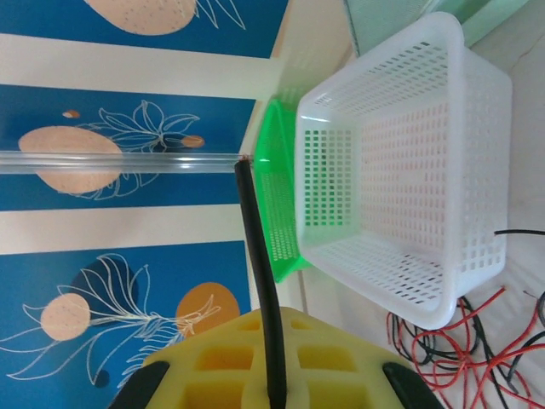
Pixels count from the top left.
Query: Is the spot at 228,258 nearer to the camera than the spot at 92,43, or the other way round?
A) the spot at 92,43
B) the spot at 228,258
Result: A
Query: What's the range from the camera to the spot at 325,224?
A) 48.4 inches
B) 22.7 inches
C) 103.3 inches
D) 10.6 inches
Result: B
Query: The spot at 402,198 vs the spot at 531,198: is the first one farther from the camera?
A) No
B) Yes
Result: B
Query: The spot at 183,286 vs the spot at 309,340: is the first one nearer the camera?
A) No
B) Yes
Result: A
